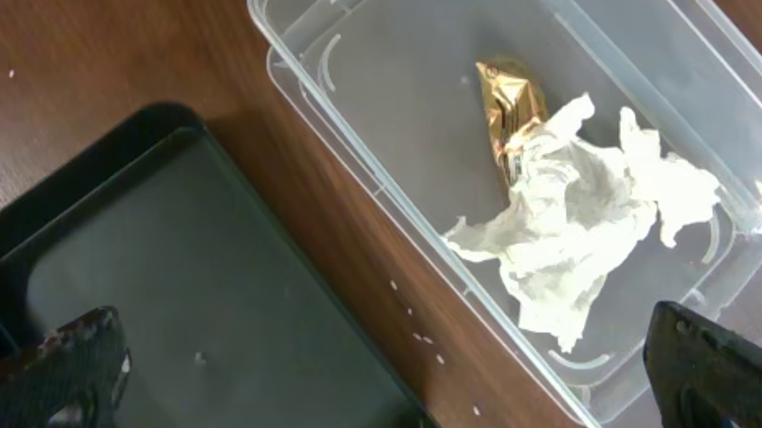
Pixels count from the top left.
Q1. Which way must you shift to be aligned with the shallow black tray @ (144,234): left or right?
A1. Left.

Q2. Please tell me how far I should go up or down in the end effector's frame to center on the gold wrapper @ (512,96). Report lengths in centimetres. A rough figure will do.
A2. Go 5cm down.

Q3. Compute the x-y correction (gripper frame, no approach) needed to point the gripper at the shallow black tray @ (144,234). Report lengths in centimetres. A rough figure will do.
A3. It's 16cm to the left and 13cm down.

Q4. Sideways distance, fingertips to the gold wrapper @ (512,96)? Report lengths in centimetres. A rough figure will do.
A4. 8cm to the right, approximately.

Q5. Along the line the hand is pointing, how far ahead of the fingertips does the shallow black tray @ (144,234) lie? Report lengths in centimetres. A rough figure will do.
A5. Around 21cm forward.

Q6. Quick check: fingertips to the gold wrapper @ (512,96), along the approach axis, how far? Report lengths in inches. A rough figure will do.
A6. I'd say 9in.

